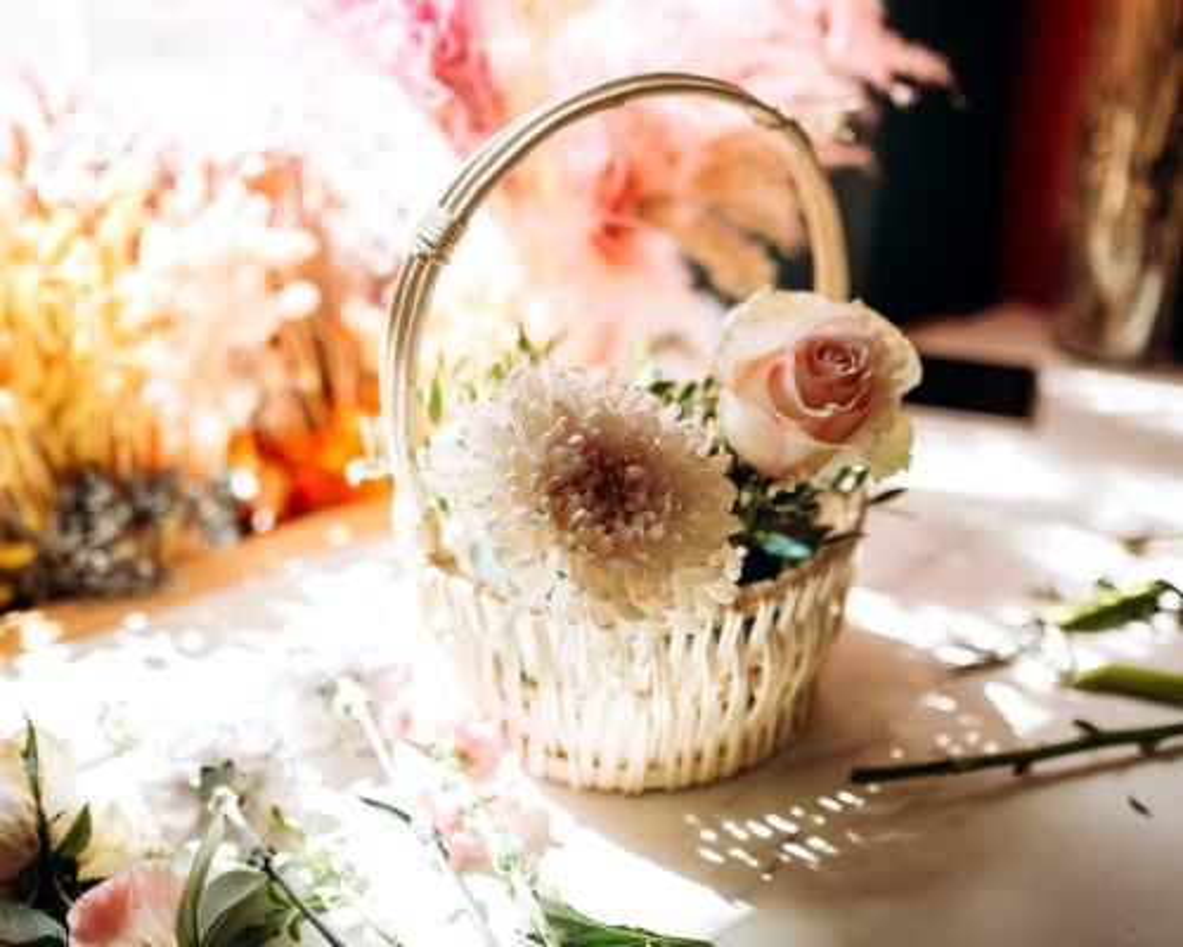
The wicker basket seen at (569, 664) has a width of 16.8 centimeters.
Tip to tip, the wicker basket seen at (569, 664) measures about 26.5 centimeters.
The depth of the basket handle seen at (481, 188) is 67.6 centimeters.
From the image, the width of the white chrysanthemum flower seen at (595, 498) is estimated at 10.8 centimeters.
